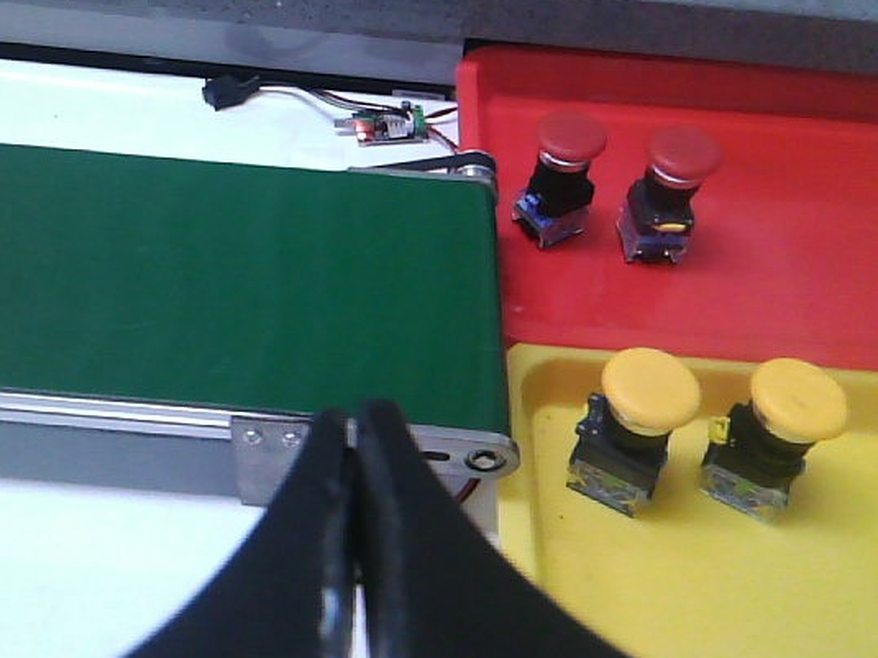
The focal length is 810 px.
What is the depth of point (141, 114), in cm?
56.3
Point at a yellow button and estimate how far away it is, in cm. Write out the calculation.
Pixel: (650, 389)
Edges: (631, 350), (671, 429)
Size in pixels = √((671 − 631)² + (429 − 350)²) = 89 px
Real size ≈ 3.5 cm
Distance from the camera = focal length × real size ÷ size in pixels = 810 × 3.5 ÷ 89 = 31.9 cm
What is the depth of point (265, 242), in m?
0.383
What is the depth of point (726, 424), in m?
0.362
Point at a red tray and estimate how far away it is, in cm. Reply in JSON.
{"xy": [777, 274], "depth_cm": 46.9}
